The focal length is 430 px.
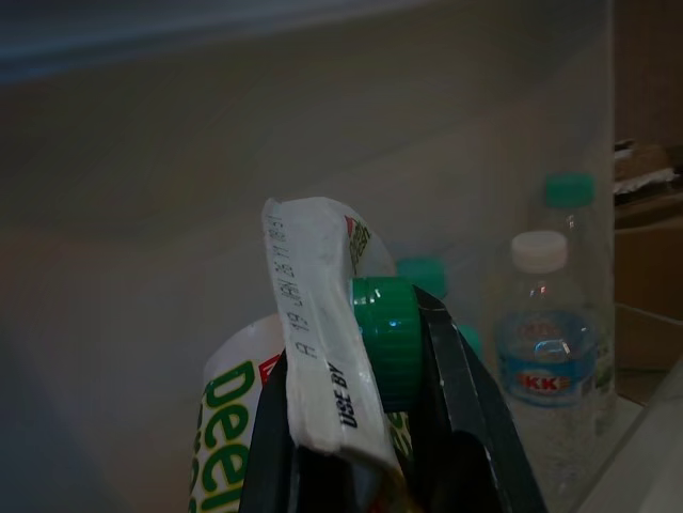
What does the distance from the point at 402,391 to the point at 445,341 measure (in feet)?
0.041

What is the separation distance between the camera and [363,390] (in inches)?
2.58

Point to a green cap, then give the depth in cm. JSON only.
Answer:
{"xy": [385, 340], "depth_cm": 7.8}

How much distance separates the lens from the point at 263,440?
64mm

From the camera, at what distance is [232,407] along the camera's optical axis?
0.364 feet

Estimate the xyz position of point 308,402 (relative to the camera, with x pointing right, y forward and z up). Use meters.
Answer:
(-0.005, 0.062, -0.021)

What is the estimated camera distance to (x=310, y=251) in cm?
8.6

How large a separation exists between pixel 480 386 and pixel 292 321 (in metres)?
0.033

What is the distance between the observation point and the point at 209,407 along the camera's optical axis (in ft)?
0.377

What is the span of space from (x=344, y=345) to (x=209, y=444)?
2.44 inches

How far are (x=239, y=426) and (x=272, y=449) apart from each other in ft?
0.158

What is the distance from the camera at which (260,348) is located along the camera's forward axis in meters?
0.118

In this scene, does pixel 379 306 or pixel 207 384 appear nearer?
pixel 379 306

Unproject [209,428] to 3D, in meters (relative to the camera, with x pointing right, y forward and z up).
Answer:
(-0.035, 0.111, -0.044)

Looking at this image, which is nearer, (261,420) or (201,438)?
(261,420)

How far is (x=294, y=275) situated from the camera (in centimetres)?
7.9

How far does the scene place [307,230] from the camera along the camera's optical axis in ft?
0.306
